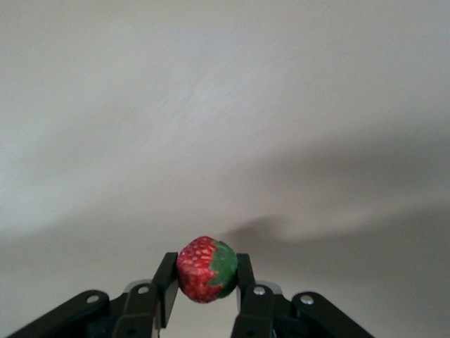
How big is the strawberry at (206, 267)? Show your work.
Real size ≈ 3.1 cm
Edges: (202, 237), (212, 300)
Size in the image = √((212 - 202)² + (300 - 237)²) = 64 px
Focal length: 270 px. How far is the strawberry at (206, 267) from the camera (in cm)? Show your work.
Depth = focal length · real size / size in the image = 270 · 3.1 / 64 = 13.1 cm
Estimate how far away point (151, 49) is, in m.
0.20
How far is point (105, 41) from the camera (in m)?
0.20
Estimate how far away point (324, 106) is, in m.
0.17
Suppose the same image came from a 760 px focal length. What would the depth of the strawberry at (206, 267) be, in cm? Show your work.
Depth = focal length · real size / size in the image = 760 · 3.1 / 64 = 36.8 cm
